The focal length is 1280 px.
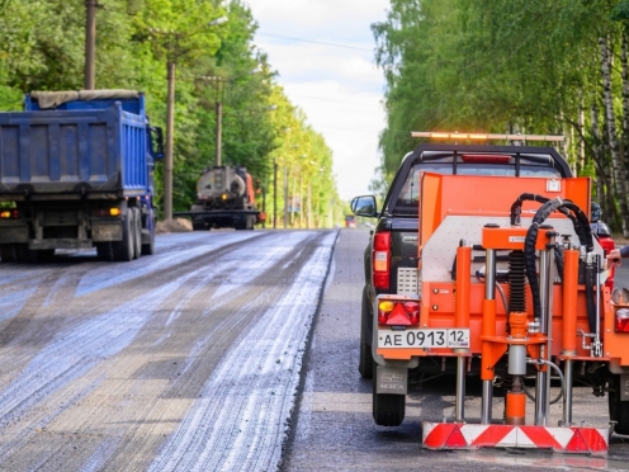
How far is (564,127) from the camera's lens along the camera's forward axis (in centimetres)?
5519

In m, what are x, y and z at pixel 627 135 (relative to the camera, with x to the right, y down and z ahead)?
(9.37, -3.02, 38.10)

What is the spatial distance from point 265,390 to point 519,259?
287cm

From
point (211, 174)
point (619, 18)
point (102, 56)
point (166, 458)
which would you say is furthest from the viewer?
point (211, 174)

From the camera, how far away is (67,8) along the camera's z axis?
4547cm

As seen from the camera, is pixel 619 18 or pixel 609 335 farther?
pixel 619 18

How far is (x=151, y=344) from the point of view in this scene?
475 inches

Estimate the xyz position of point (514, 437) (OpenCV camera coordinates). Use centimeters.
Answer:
(110, 110, 699)

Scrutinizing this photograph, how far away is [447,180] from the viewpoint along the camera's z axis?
28.0ft

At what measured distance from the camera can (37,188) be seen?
23.9 m

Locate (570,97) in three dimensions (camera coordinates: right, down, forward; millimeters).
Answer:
(8639, -4696, 43025)

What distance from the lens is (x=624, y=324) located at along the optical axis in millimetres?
7338

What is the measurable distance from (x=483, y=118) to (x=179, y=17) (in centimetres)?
2797

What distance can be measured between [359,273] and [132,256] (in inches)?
208

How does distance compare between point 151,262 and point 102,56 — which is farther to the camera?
point 102,56

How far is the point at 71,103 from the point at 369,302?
59.5 feet

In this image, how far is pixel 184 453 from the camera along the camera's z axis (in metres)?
7.17

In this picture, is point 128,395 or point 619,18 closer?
point 128,395

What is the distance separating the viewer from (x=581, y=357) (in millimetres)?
7317

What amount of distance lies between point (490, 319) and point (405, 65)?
5818 cm

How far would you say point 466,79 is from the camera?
140 ft

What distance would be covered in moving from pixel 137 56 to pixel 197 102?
11.2 meters

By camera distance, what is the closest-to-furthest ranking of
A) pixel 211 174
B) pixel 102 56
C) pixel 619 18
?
pixel 619 18, pixel 102 56, pixel 211 174
